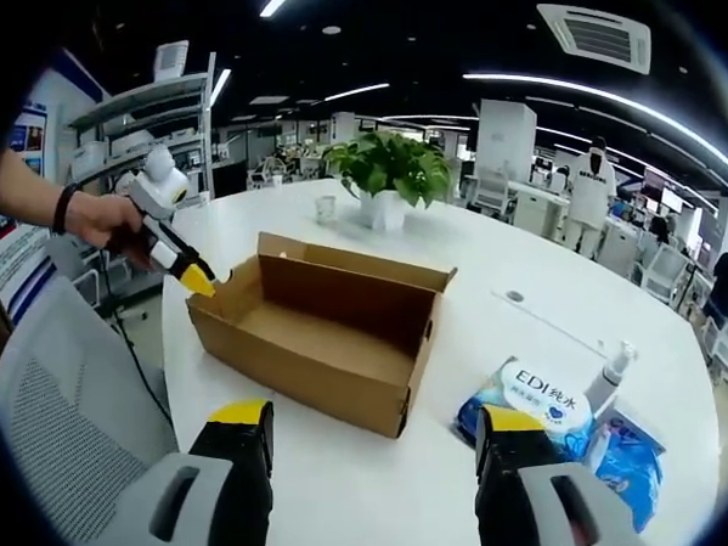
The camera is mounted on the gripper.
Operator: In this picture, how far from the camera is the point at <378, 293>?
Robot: 33.5 centimetres.
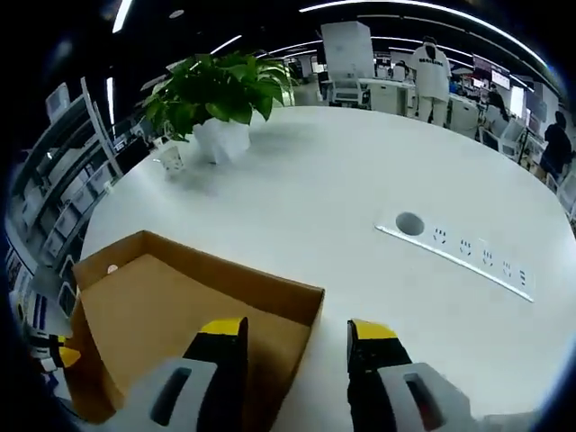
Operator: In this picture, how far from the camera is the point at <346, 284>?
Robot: 18.5 centimetres.
